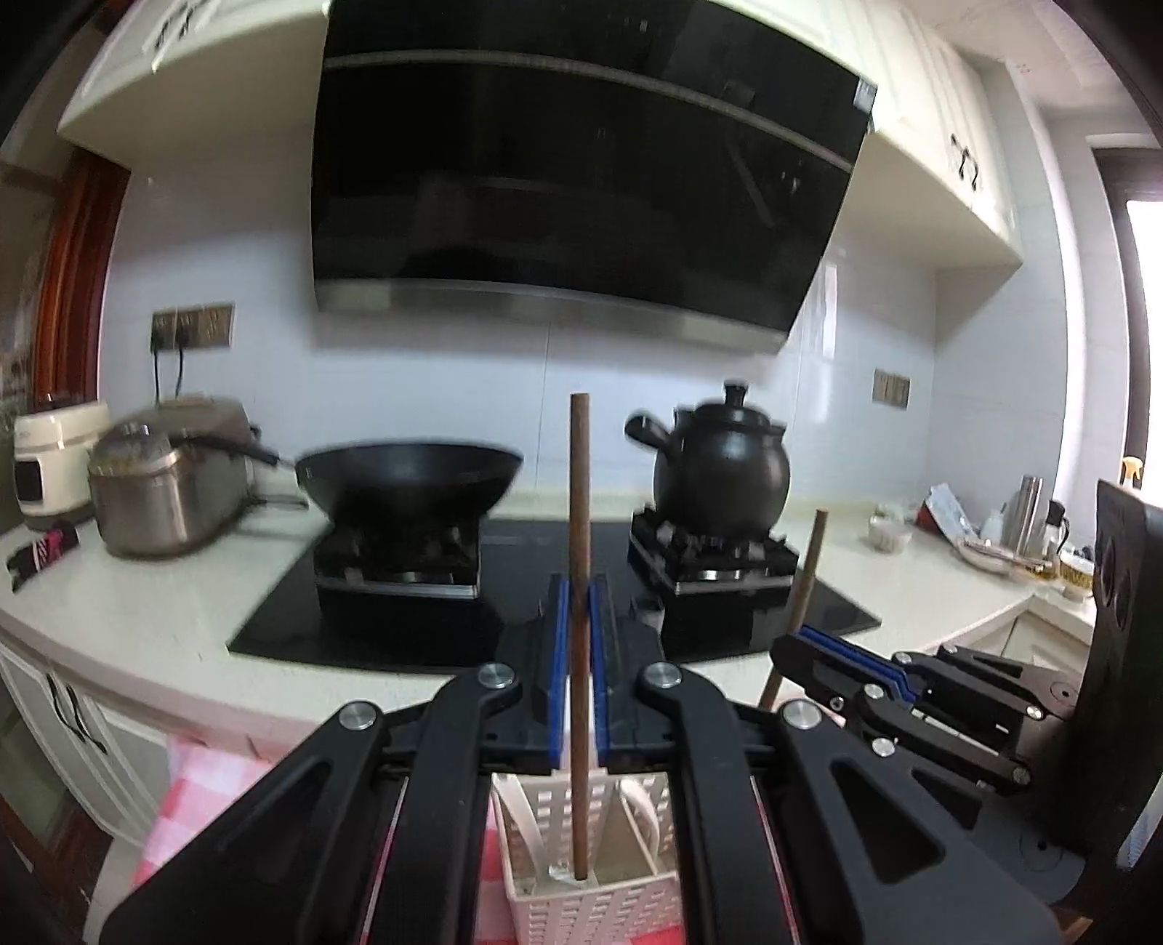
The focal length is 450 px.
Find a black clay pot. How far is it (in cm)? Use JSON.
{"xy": [720, 467], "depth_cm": 57.6}
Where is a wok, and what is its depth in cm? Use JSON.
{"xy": [397, 483], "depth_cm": 43.5}
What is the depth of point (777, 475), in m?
0.588
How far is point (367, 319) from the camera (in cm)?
75.0
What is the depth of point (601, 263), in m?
0.679
